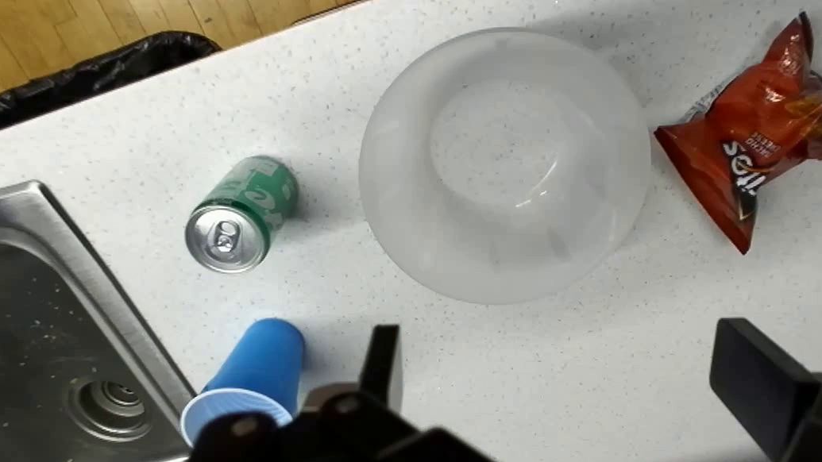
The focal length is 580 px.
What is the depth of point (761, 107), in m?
0.421
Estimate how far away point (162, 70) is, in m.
0.812
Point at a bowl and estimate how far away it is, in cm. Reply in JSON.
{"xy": [492, 257], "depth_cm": 49.2}
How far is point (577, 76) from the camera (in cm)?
43.7
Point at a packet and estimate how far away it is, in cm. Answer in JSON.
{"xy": [768, 130], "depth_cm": 42.3}
